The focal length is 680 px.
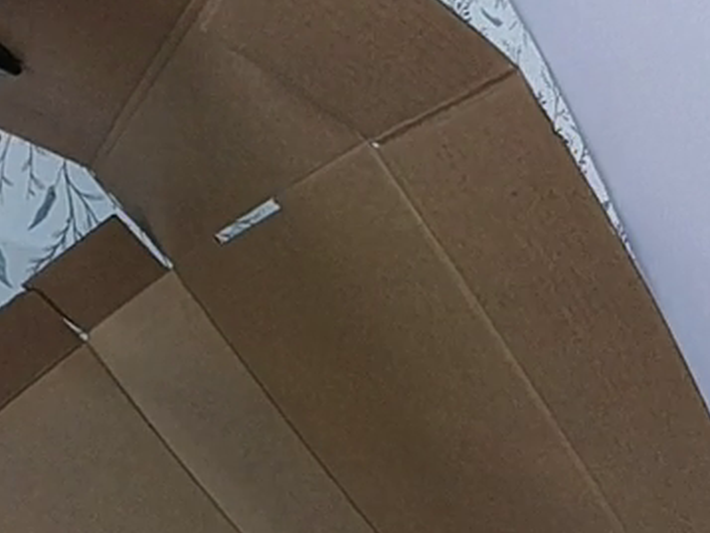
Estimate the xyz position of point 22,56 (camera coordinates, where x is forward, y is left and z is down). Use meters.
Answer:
(0.222, 0.122, -0.078)

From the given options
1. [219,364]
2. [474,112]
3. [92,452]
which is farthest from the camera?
[219,364]

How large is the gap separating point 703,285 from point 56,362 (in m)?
0.506

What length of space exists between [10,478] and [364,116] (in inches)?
9.92

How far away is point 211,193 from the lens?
10.37 inches

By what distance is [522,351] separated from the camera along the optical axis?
0.193 meters

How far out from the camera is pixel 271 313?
0.300m

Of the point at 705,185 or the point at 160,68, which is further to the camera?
the point at 705,185

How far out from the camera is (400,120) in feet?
0.571

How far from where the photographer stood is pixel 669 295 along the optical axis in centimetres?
57.2

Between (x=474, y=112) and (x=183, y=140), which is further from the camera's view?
(x=183, y=140)

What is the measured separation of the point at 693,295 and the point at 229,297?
1.394 feet

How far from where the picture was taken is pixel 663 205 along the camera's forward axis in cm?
56.7

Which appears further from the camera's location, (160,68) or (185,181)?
(185,181)

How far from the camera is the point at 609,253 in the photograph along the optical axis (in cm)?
15.8

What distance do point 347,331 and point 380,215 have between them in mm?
71

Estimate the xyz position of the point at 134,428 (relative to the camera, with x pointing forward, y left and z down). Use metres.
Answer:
(0.334, 0.115, 0.083)

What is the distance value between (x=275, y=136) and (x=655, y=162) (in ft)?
1.526

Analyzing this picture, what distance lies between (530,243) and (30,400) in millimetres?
259

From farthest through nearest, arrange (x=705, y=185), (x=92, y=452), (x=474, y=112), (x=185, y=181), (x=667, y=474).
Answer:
(x=705, y=185), (x=92, y=452), (x=185, y=181), (x=667, y=474), (x=474, y=112)

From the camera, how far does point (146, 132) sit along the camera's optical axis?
10.18 inches

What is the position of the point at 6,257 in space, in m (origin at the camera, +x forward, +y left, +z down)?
(0.388, 0.218, -0.008)

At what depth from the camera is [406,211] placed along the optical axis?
0.629 ft
